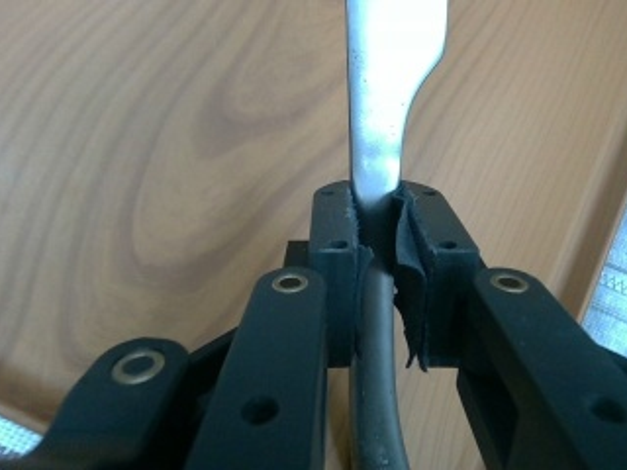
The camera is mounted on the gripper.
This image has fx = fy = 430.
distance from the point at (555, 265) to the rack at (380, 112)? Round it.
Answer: No rack in view, so I can't say.
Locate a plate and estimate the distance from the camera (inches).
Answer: I don't see the plate anywhere in the frame.
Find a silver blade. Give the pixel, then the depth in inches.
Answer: (381, 89), 4in
